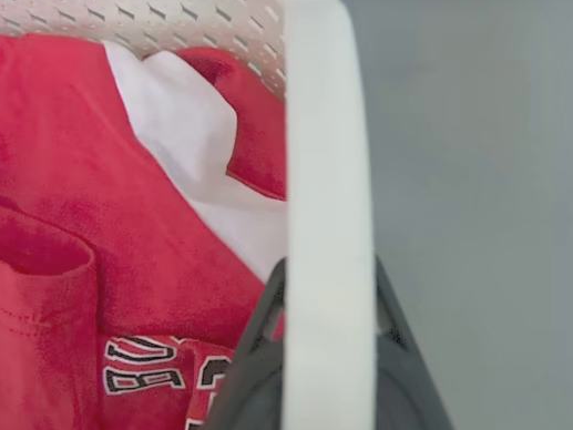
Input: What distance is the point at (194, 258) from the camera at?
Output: 7.5 in
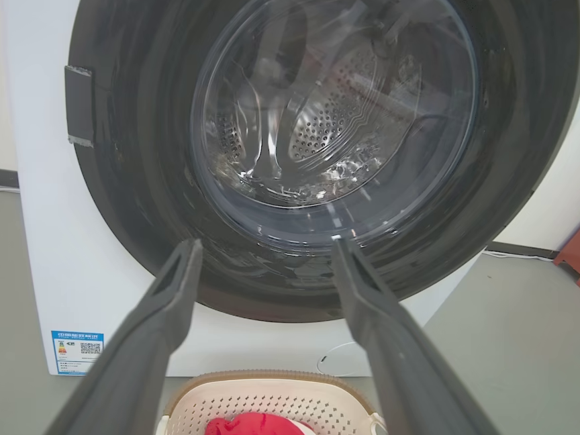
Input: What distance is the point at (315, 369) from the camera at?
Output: 22.5 in
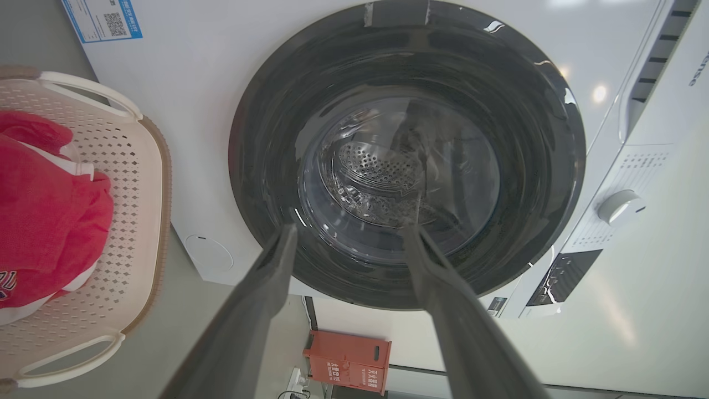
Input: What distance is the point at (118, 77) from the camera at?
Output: 14.3 in
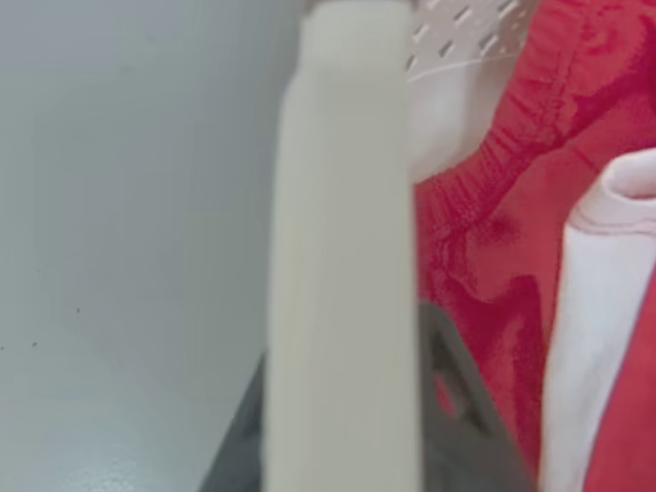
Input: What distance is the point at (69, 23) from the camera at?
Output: 8.3 in
